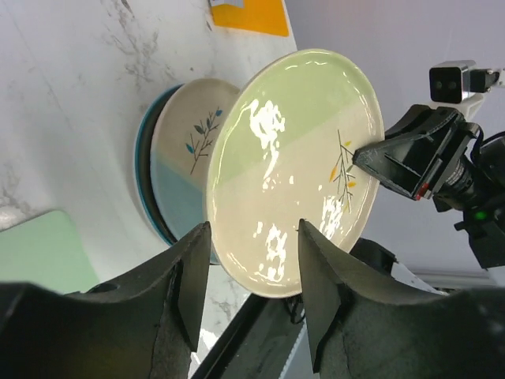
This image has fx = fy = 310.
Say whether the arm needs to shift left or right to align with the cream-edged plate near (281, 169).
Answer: Right!
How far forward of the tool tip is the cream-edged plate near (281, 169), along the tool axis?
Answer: 8.7 cm forward.
